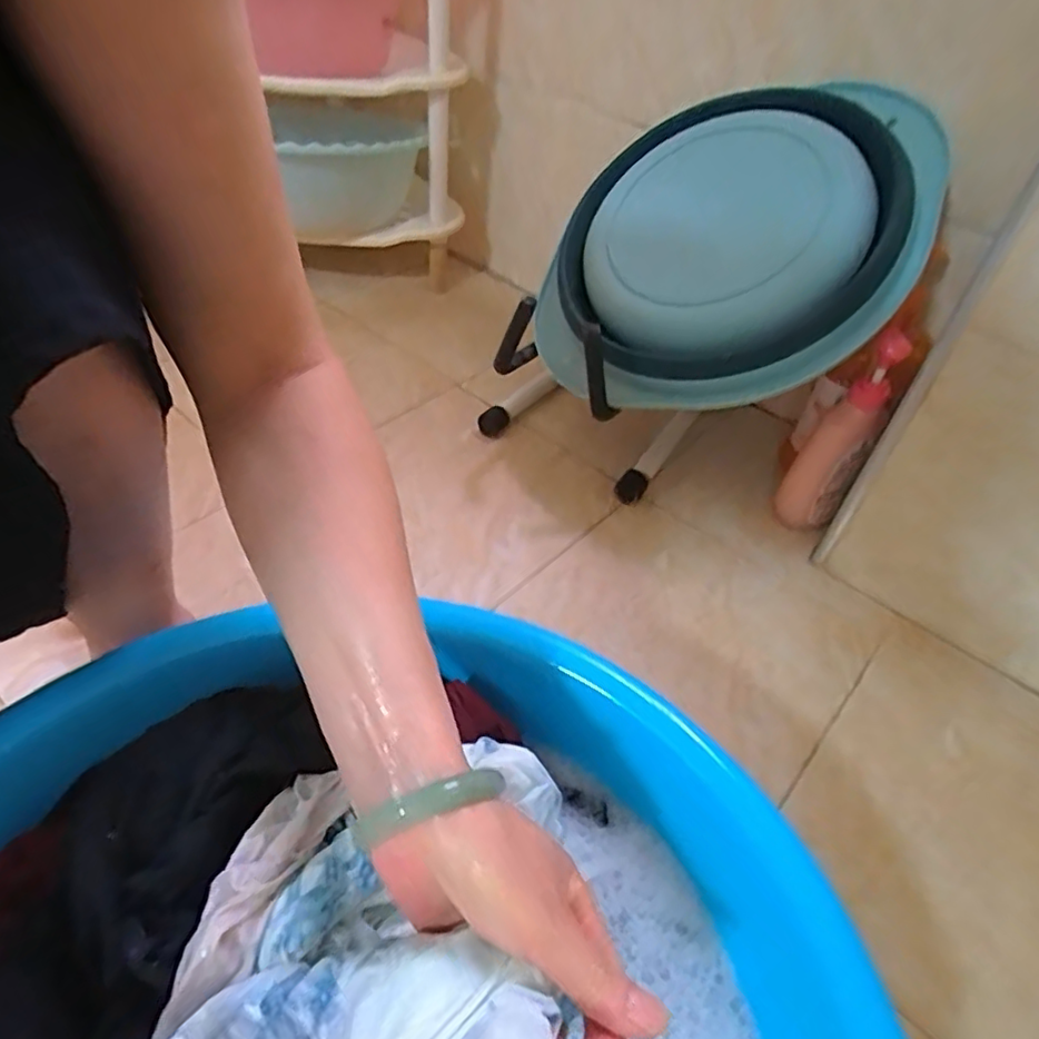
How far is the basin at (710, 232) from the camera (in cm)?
66.4
